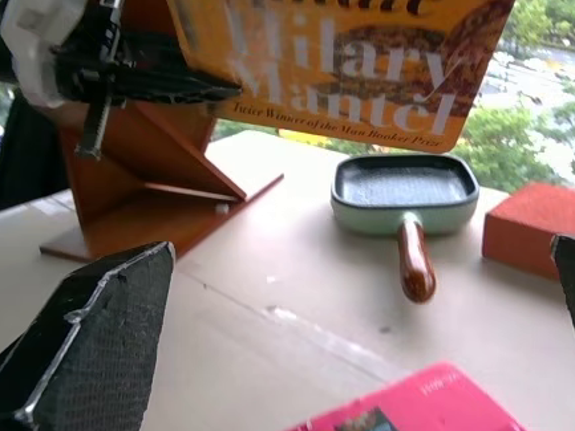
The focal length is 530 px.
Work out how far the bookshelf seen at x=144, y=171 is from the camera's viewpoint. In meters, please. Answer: 0.614 meters
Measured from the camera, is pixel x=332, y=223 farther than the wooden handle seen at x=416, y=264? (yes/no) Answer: yes
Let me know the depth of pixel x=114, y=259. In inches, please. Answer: 3.3 inches
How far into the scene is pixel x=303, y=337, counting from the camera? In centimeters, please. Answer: 38.2 centimeters
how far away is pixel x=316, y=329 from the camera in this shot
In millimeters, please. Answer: 389 millimeters
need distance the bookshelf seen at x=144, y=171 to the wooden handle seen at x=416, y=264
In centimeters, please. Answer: 34.9 centimeters
